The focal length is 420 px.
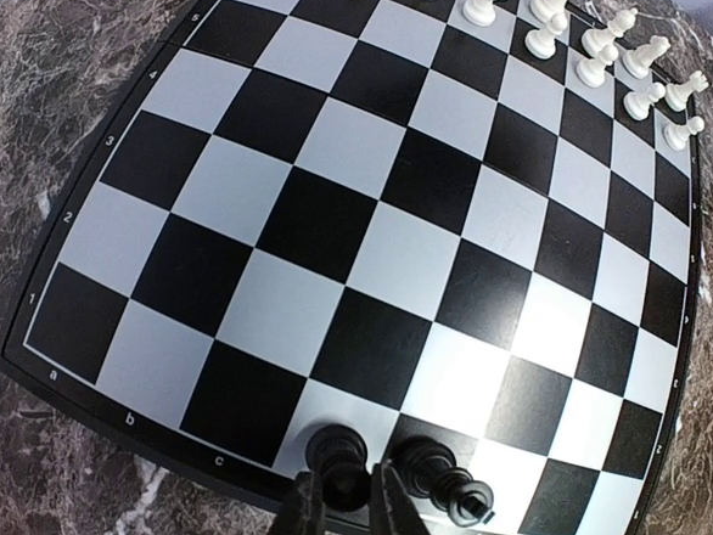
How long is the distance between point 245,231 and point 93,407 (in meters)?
0.078

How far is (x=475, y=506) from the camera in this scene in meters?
0.085

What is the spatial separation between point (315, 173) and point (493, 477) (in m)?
0.123

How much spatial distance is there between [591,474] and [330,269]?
133 millimetres

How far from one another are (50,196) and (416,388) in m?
0.159

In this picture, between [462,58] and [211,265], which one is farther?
[462,58]

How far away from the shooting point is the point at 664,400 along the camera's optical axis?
14.9 cm

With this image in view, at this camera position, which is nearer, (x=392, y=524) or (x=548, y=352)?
(x=392, y=524)

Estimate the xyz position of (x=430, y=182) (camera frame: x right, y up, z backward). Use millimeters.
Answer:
(26, 30, -146)

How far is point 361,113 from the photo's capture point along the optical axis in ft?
0.481

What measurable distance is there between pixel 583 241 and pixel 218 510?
0.174m

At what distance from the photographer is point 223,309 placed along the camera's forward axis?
12.5cm

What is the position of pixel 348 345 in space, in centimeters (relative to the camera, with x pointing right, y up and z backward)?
(-0.2, -2.5, -13.0)

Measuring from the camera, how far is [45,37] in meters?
0.147

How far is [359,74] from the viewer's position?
0.492ft

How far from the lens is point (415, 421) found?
0.129m

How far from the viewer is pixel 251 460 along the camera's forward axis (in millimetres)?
118

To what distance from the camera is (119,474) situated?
12.3 centimetres

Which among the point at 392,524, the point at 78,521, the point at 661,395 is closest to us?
the point at 392,524

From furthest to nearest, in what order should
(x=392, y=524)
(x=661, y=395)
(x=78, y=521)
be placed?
(x=661, y=395) → (x=78, y=521) → (x=392, y=524)

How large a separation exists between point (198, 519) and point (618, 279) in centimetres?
19.1

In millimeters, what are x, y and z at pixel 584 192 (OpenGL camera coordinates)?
(98, 32, -159)

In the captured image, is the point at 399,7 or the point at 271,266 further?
the point at 399,7
